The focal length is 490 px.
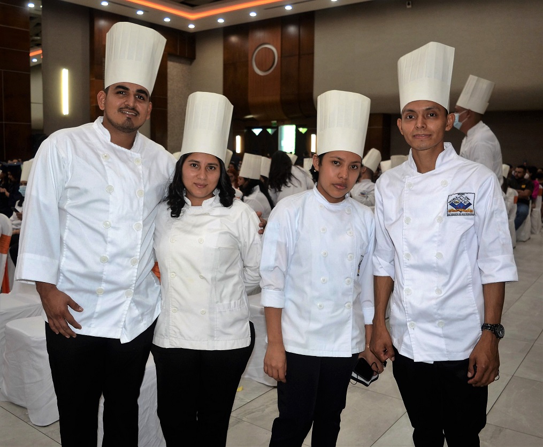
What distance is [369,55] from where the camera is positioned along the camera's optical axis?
34.1ft

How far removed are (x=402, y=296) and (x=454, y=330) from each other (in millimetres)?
177

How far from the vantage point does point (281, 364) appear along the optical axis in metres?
1.52

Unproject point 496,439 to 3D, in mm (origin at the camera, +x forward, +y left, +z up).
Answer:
(2236, -1016, -975)

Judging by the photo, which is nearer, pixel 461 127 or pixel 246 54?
pixel 461 127

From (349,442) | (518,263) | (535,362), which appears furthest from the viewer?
(518,263)

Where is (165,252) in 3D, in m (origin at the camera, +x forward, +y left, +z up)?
(1.65, 0.35, -0.10)

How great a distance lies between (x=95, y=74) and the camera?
1076 cm

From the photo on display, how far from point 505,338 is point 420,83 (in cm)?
271

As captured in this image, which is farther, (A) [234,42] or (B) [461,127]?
(A) [234,42]

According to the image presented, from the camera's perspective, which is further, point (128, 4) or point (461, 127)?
point (128, 4)

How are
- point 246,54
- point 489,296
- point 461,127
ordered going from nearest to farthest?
point 489,296
point 461,127
point 246,54

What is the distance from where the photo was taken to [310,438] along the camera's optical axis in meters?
2.25

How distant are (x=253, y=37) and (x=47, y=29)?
4619mm

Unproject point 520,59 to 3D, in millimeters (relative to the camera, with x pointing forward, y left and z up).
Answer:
(8922, -4487, 2962)

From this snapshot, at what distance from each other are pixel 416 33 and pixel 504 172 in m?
3.82

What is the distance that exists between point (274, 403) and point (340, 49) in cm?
968

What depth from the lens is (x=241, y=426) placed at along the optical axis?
2.33 metres

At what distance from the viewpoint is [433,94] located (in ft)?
5.00

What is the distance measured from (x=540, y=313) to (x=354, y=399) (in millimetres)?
2423

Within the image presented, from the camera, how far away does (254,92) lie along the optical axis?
40.0 ft

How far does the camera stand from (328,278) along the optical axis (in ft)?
5.09

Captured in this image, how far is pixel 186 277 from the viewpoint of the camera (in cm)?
164
